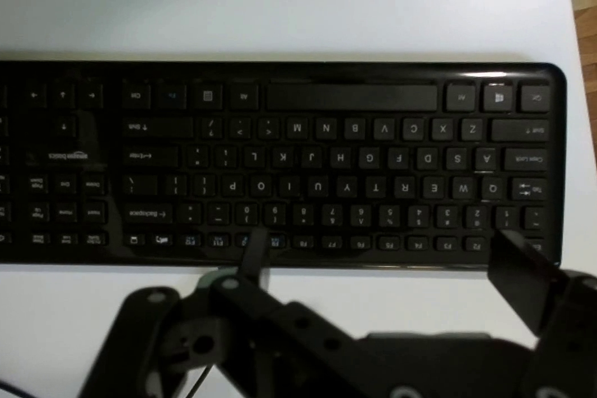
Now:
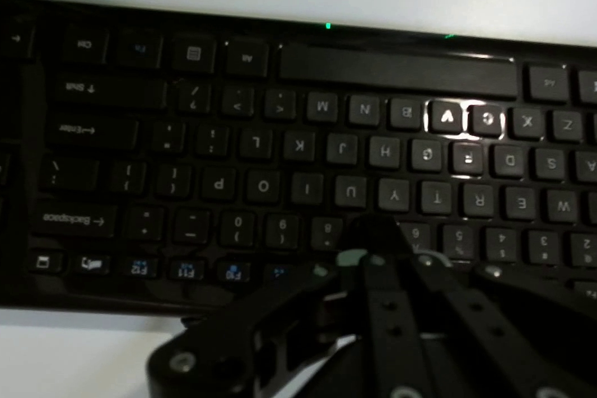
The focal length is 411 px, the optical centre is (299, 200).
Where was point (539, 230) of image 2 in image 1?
[444, 205]
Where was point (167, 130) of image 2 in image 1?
[196, 152]
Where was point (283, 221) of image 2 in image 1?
[275, 208]
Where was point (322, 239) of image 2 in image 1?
[300, 218]
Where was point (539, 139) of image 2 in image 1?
[450, 140]
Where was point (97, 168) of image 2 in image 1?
[156, 180]
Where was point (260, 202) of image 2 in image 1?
[259, 196]
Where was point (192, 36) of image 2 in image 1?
[205, 83]
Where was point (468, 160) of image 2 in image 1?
[398, 160]
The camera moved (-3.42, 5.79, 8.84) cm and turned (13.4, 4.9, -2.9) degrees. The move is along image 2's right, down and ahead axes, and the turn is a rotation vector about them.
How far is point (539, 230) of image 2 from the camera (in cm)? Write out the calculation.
Same point in image 1: (444, 205)
Lens distortion: small
Corrected for the turn = (444, 205) rotated by (-13.4, -4.9, 2.9) degrees = (407, 308)
Parallax in x = 407 - 539 = -132 px
Pixels from centre = 407 - 299 = 108 px
Depth = (focal length * move right - pixels from centre * move ahead) / parallax = (411 * (-3.42) - 108 * 8.84) / (-132) = (-1405.62 - 954.72) / (-132) = -2360.34 / (-132) = 17.9 cm
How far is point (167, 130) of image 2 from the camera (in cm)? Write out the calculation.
Same point in image 1: (196, 152)
Lens distortion: small
Corrected for the turn = (196, 152) rotated by (-13.4, -4.9, 2.9) degrees = (158, 242)
Parallax in y = 242 - 130 = 112 px
Pixels from centre = 242 - 200 = 42 px
Depth = (focal length * move down - pixels from centre * move ahead) / parallax = (411 * 5.79 - 42 * 8.84) / 112 = (2379.69 - 371.28) / 112 = 2008.41 / 112 = 17.9 cm
